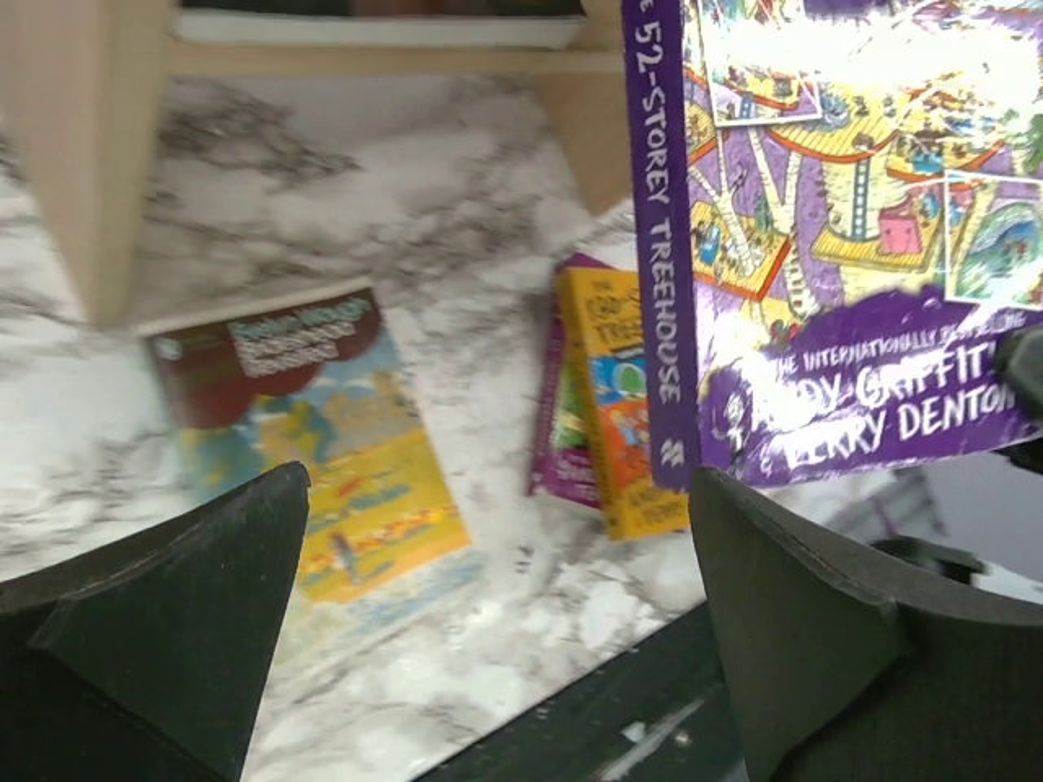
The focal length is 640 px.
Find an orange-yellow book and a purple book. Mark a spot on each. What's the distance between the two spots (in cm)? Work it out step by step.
Orange-yellow book: at (598, 302), depth ~ 47.0 cm
Purple book: at (841, 259), depth ~ 17.2 cm
Difference across the image ~ 4.7 cm
Depth difference = 47.0 - 17.2 = 29.8 cm
Straight-line distance = sqrt(difference across the image**2 + depth difference**2) = sqrt(4.7**2 + 29.8**2) = 30.2 cm
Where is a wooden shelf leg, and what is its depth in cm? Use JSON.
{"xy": [85, 64], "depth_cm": 17.5}
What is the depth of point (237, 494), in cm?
12.0
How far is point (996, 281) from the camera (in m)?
0.184
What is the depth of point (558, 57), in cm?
25.3
